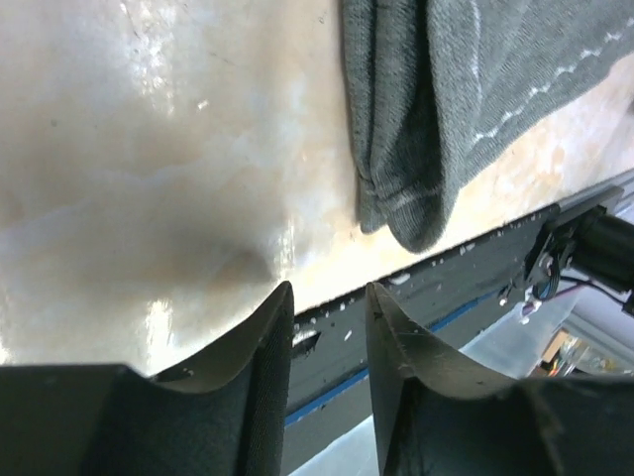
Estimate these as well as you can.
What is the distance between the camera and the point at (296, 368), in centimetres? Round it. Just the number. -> 19
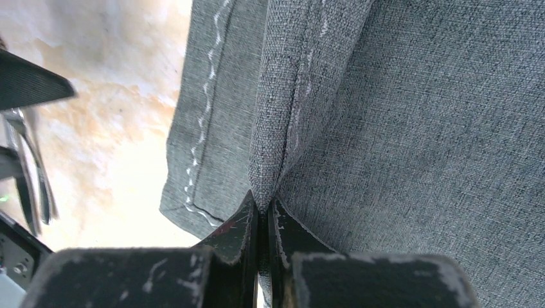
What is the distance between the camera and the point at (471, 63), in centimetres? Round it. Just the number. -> 12
